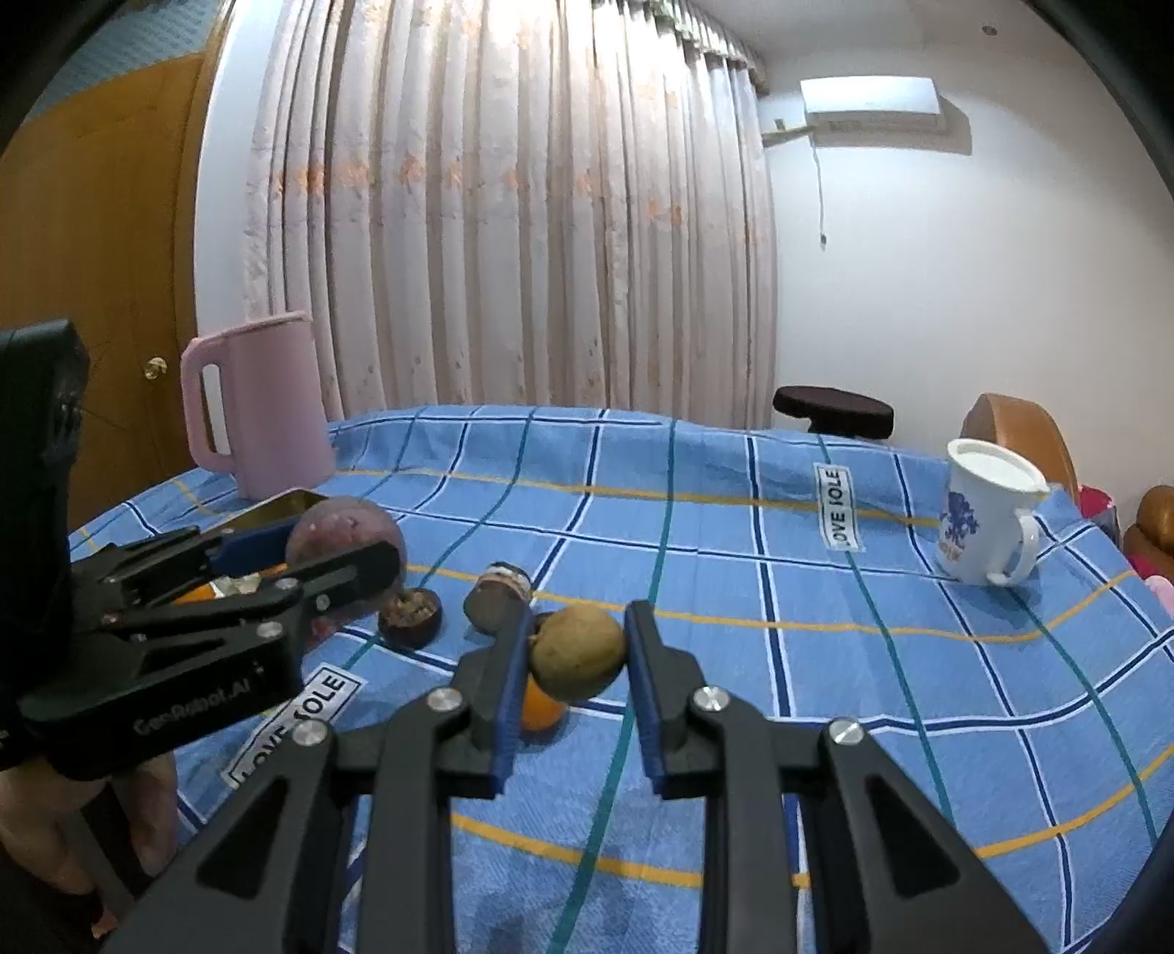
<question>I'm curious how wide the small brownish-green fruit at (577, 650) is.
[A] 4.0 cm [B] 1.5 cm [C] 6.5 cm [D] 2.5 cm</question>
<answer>D</answer>
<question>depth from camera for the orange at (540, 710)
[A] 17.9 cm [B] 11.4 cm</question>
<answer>A</answer>
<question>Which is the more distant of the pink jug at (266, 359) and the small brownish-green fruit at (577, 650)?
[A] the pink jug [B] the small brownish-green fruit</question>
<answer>A</answer>
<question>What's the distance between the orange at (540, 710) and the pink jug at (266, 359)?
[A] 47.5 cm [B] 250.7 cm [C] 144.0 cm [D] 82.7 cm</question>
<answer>A</answer>
